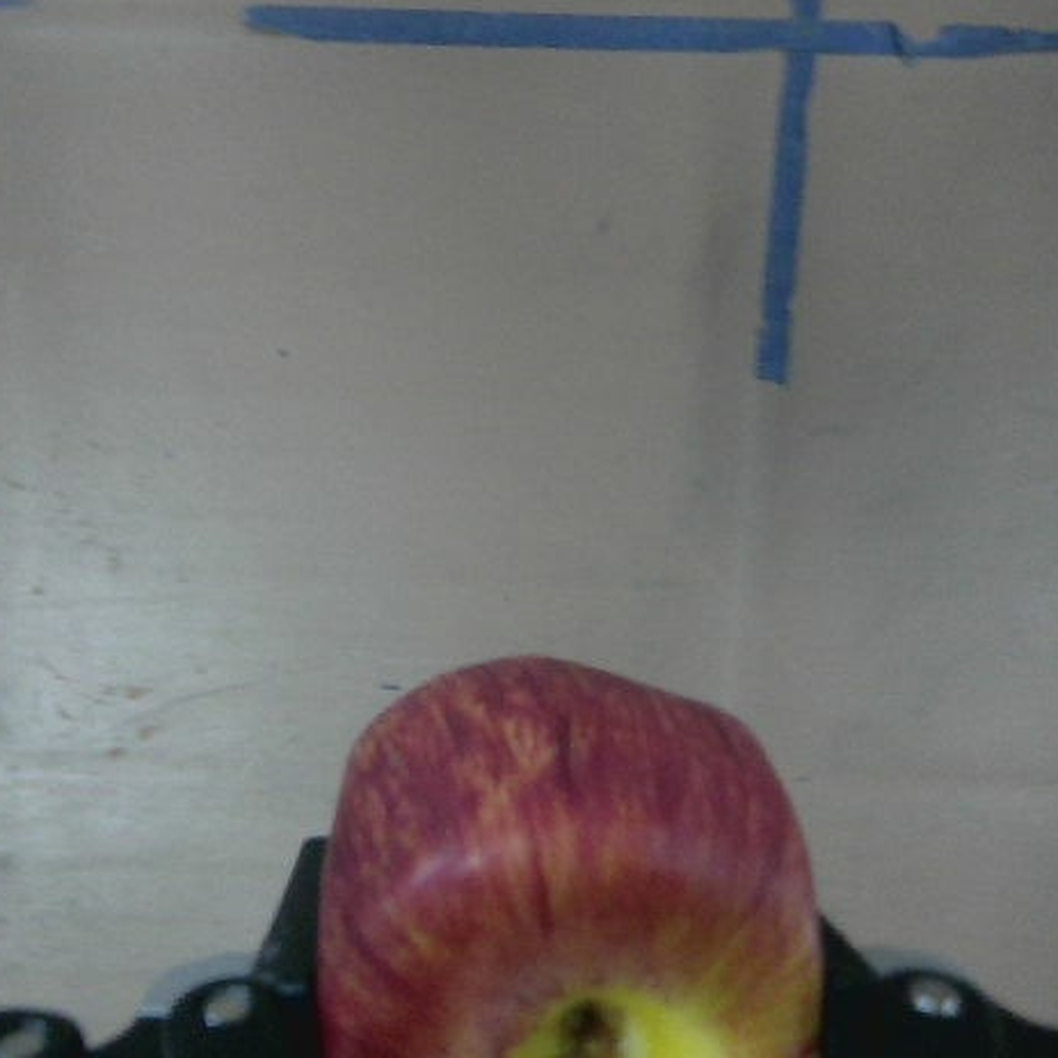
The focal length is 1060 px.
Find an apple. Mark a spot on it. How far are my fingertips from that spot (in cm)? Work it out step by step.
Where the fingertips would meet: pixel (531, 899), depth ~ 16.0 cm
Apple: pixel (570, 869), depth ~ 10.9 cm
Forward = object depth - fingertip depth = 10.9 - 16.0 = -5.1 cm
Right of the fingertips ~ 0.1 cm
Down from the fingertips ~ -2.2 cm
Total distance = sqrt(forward**2 + right**2 + down**2) = sqrt((-5.1)**2 + 0.1**2 + (-2.2)**2) = 5.6 cm
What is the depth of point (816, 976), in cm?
11.2
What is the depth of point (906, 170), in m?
0.32
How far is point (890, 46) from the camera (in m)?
0.32
